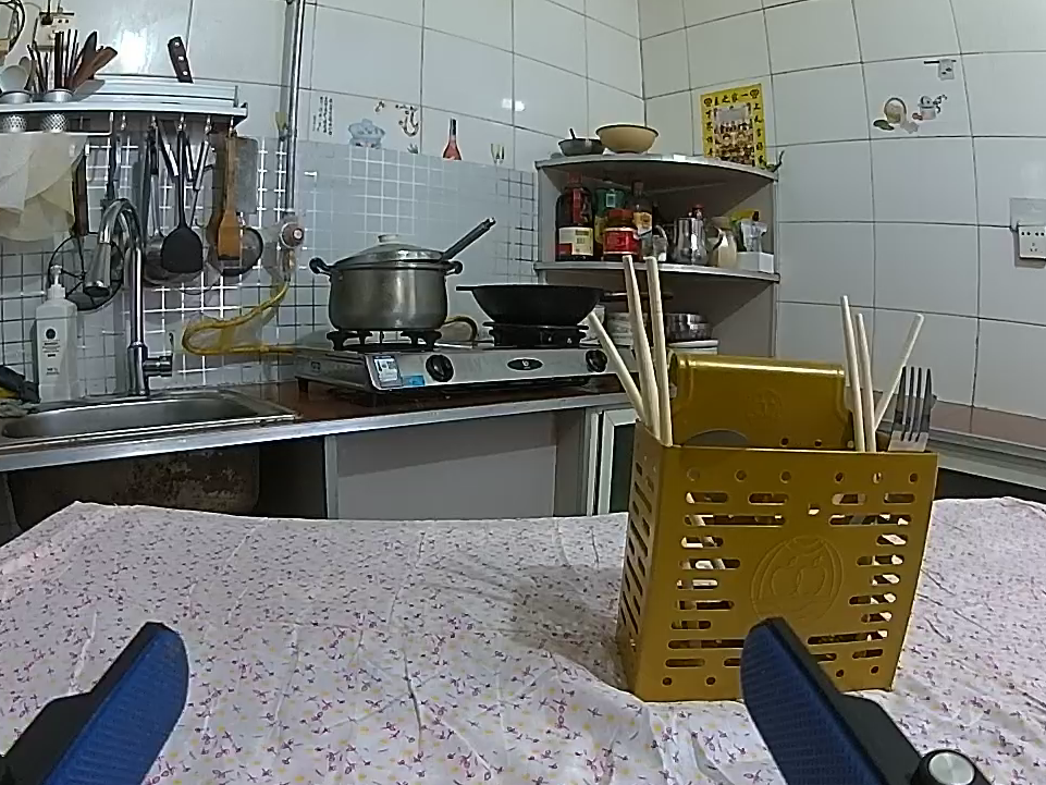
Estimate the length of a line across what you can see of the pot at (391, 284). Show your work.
True span: about 19.3 cm
Edge pixels: (401, 238), (415, 330)
Span in pixels = sqrt((415 - 401)^2 + (330 - 238)^2) = 93 px
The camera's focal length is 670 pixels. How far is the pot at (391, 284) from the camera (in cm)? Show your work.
Depth = focal length * true span / span in pixels = 670 * 19.3 / 93 = 139.0 cm
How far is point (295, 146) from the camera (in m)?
1.512
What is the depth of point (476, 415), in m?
1.205
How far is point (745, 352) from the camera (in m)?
2.036
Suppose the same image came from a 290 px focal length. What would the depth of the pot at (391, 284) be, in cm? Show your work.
Depth = focal length * true span / span in pixels = 290 * 19.3 / 93 = 60.2 cm
